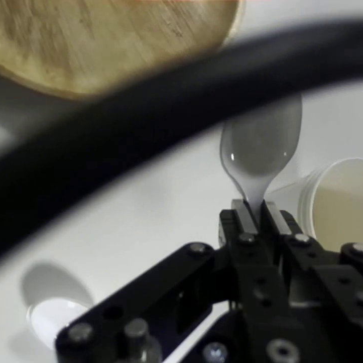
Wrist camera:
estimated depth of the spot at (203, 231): 0.296m.
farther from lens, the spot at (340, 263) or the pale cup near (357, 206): The pale cup near (357, 206).
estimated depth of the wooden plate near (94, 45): 0.286m.
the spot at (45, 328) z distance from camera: 0.250m.
